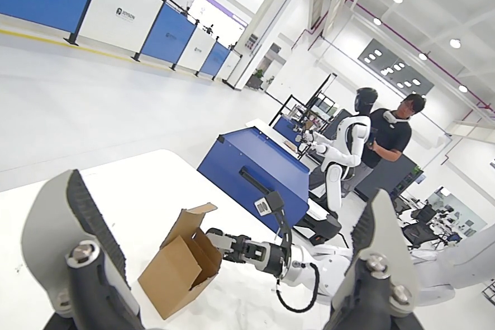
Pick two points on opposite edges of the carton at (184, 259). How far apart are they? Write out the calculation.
Actual size ≈ 10.7 cm
Opposite edges: (161, 244), (214, 278)
Apparent size = √((214 - 161)² + (278 - 244)²) = 63 px
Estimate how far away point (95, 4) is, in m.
3.296
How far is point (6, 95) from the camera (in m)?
1.753
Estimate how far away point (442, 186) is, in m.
6.142
